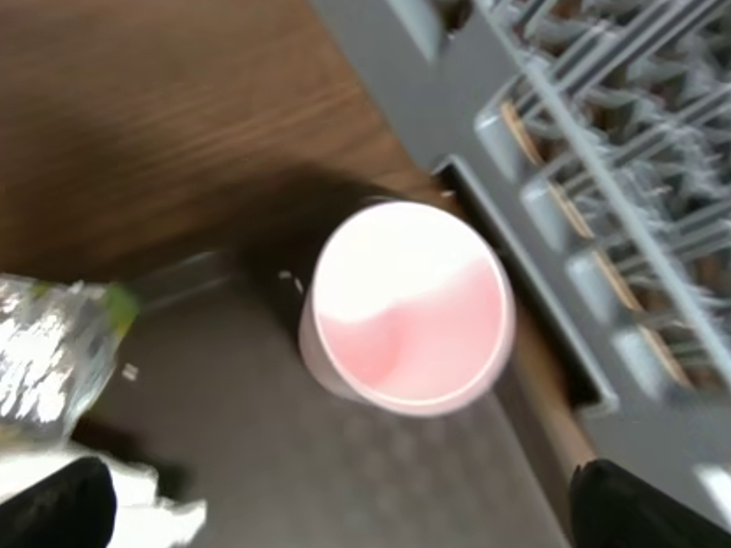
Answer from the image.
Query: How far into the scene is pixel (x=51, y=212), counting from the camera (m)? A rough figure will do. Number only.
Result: 0.26
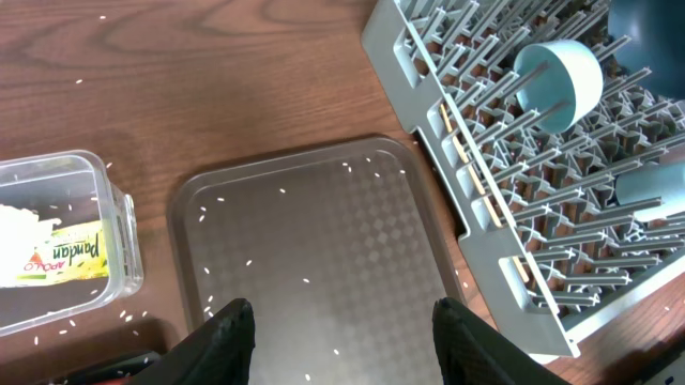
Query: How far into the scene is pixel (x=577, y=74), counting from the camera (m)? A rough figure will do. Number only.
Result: 0.40
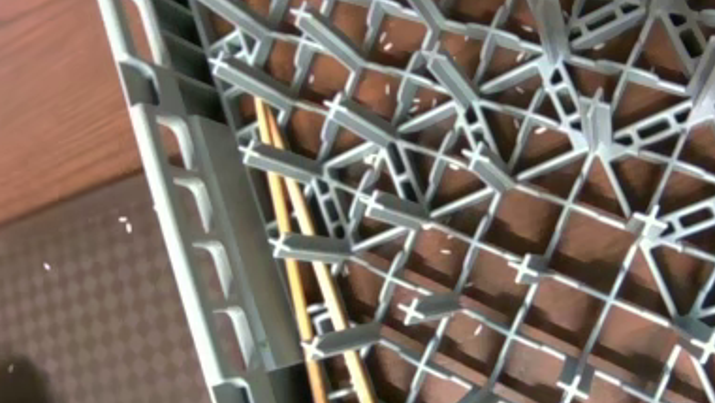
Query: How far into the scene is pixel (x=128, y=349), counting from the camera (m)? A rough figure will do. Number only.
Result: 0.44
